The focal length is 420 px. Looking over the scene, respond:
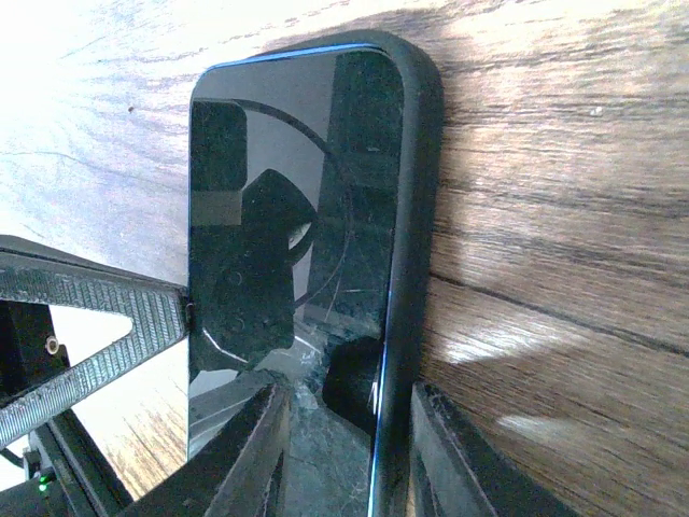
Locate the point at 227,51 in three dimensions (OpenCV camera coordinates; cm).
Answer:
(-3.8, -6.8, 13.7)

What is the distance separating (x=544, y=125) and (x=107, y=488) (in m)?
0.339

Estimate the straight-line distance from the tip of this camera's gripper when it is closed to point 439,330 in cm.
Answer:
2.7

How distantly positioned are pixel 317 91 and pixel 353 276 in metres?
0.040

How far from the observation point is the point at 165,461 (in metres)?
0.202

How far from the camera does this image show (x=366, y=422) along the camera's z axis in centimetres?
9.0

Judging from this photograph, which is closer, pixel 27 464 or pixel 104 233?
pixel 104 233

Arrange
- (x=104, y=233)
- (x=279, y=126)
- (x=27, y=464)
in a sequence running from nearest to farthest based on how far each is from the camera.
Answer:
(x=279, y=126) → (x=104, y=233) → (x=27, y=464)

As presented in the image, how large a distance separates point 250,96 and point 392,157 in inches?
1.75

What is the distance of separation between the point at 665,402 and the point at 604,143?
0.140ft

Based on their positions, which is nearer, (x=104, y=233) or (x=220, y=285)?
(x=220, y=285)

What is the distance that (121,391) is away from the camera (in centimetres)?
23.4

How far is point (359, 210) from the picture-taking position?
0.281 feet

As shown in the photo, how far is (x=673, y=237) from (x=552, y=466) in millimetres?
47

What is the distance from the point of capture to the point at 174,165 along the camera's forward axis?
168 millimetres

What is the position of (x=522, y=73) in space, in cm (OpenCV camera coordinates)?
(3.3, -3.4, 7.6)

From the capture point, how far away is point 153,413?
206mm

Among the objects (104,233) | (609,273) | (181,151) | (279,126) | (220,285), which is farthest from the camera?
(104,233)

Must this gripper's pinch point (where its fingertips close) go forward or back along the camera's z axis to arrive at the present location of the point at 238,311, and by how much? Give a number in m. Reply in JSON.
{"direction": "forward", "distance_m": 0.019}

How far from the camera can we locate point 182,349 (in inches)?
7.00

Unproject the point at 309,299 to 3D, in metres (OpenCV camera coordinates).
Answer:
(-0.008, 0.010, 0.097)

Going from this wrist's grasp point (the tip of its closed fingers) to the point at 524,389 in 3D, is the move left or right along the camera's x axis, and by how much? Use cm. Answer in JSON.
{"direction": "right", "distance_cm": 3.4}

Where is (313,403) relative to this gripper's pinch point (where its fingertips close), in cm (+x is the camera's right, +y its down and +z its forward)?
(-0.8, 0.0, 0.4)

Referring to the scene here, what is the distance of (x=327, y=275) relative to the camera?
0.303 feet

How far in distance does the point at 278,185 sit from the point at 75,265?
0.244 feet

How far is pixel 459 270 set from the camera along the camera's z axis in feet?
0.291
